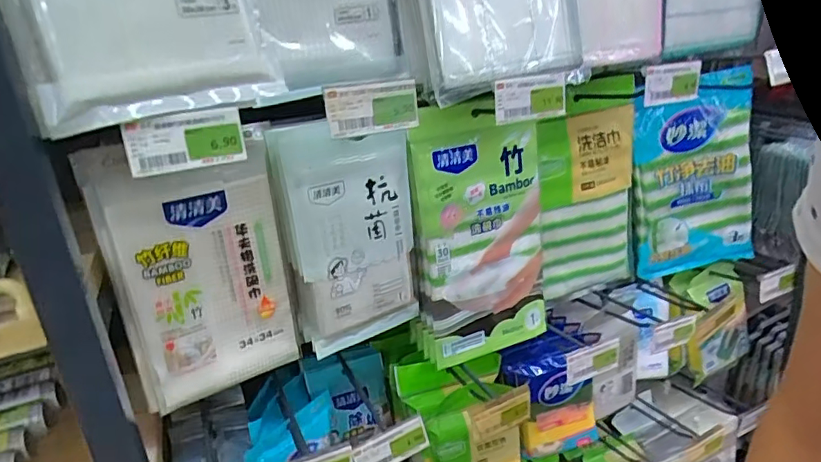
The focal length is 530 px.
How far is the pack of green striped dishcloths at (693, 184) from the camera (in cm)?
82.6
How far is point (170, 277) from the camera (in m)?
0.511
